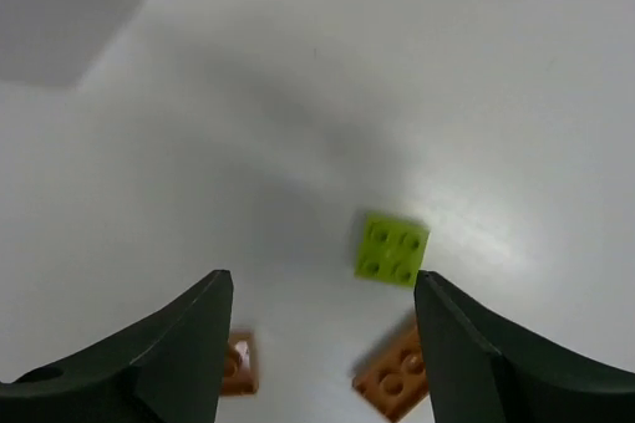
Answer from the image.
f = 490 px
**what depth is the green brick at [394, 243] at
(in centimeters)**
24.4 centimeters.

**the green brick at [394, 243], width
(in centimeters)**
3.1 centimeters.

